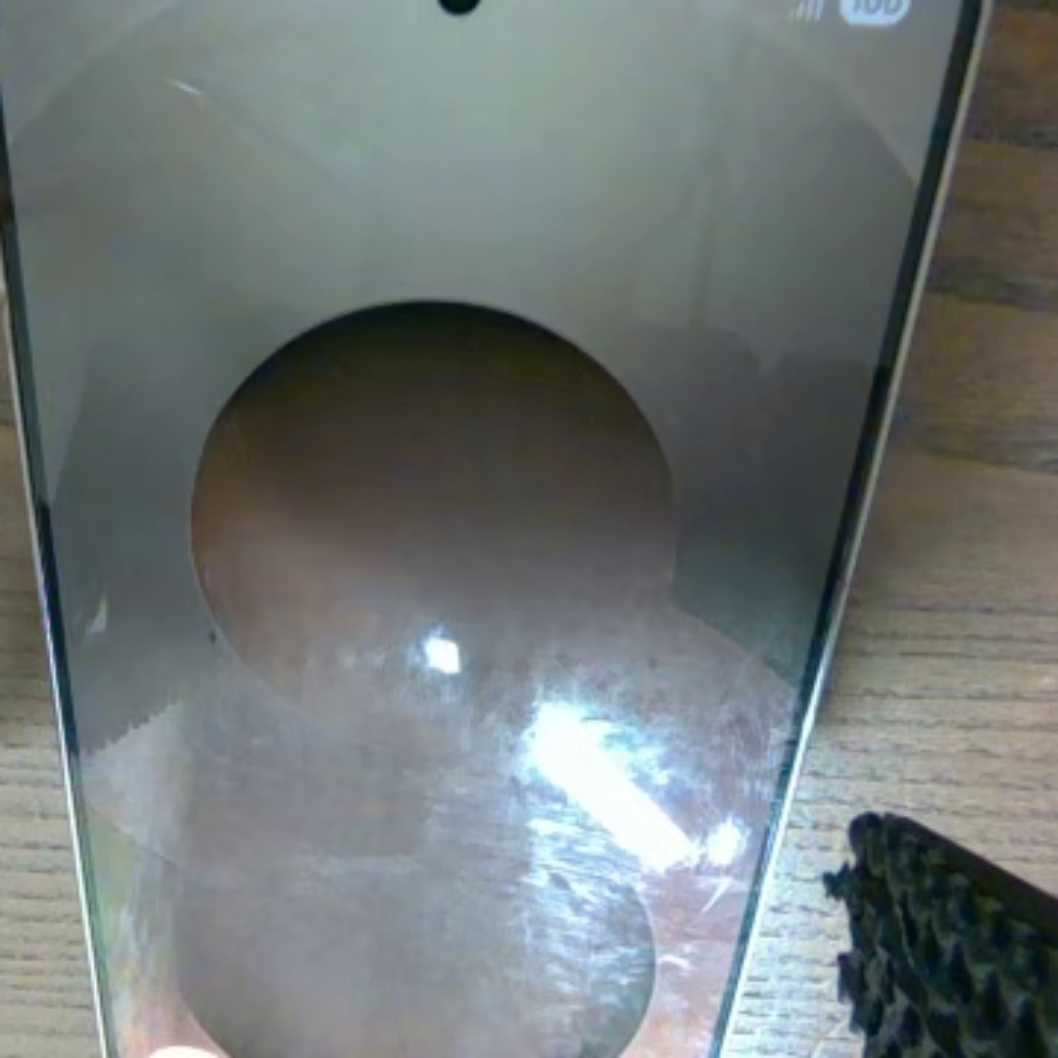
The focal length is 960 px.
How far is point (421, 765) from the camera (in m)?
0.104
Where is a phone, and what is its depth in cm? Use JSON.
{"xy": [465, 260], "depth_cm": 8.5}
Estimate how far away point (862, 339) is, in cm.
8.8
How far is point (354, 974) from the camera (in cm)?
11.5
